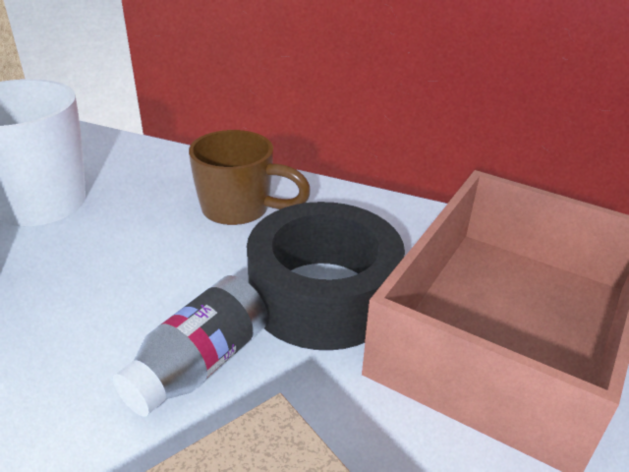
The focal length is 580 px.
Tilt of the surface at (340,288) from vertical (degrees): 90
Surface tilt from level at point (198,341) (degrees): 39
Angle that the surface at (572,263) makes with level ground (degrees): 90
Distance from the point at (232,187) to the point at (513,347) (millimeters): 249
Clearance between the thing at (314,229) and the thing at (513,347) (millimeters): 5
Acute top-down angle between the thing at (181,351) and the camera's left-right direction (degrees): 54
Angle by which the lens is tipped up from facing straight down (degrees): 54
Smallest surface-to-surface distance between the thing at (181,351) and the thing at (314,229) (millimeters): 5
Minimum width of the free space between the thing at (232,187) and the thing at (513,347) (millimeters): 118
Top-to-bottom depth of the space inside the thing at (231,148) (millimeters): 52
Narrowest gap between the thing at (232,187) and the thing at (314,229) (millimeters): 34
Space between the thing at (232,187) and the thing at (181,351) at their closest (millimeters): 107
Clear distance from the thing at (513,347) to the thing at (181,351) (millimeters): 68
